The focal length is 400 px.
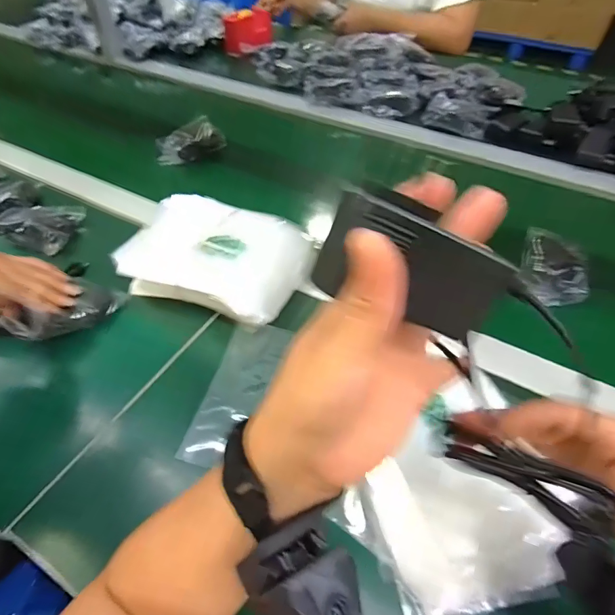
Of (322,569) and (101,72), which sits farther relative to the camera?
(101,72)

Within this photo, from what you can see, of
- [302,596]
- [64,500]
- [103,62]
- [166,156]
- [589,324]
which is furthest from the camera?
[103,62]

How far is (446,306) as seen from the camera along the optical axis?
0.582 feet

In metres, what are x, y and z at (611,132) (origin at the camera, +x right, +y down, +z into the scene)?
(0.541, -0.306, 0.755)

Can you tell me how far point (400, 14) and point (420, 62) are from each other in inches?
10.66

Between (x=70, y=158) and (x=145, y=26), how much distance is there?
825mm

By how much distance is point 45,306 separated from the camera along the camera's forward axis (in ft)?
1.547

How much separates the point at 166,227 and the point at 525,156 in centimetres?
64.9

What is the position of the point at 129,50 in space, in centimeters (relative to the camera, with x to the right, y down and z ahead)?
(-47.6, -67.9, 115.4)

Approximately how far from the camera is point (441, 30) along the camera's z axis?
1.143m

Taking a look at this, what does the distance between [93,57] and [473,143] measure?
101.6 cm

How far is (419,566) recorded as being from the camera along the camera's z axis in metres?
0.325

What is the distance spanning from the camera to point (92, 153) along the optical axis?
173.3 cm

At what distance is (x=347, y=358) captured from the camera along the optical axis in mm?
152

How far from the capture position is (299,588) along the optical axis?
0.476ft

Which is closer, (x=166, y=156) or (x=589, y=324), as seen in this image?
(x=589, y=324)

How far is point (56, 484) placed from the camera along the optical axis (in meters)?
0.385

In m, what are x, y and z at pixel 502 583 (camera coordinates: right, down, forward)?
(0.161, 0.228, 0.313)

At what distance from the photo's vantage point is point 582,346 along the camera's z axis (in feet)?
2.193

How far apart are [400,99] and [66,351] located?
78.1 cm

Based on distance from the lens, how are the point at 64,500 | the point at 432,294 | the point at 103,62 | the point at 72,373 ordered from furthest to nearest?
the point at 103,62, the point at 72,373, the point at 64,500, the point at 432,294

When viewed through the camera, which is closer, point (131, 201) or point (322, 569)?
point (322, 569)

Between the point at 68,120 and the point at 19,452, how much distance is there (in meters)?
1.558
